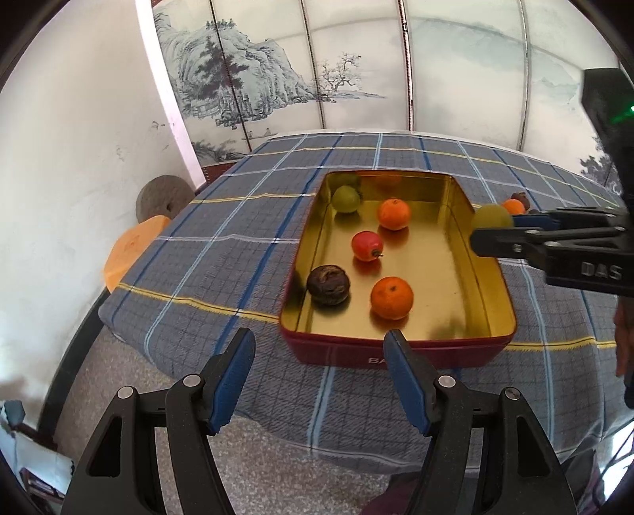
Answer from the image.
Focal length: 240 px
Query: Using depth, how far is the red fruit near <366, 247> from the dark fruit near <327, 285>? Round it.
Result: ~0.06 m
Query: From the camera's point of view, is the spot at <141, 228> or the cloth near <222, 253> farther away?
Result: the spot at <141, 228>
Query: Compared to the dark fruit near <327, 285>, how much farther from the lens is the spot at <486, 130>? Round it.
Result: ~0.48 m
